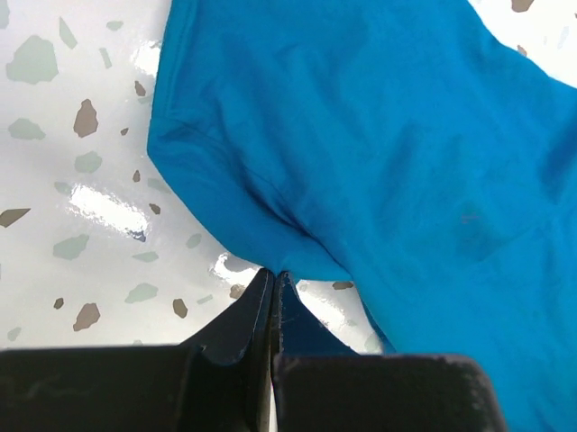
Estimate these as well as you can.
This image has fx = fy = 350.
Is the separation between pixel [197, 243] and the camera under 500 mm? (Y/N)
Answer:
Y
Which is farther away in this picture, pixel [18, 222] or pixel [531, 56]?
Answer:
Pixel [531, 56]
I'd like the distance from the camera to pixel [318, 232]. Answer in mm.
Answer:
231 mm
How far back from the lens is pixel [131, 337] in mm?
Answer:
224 mm
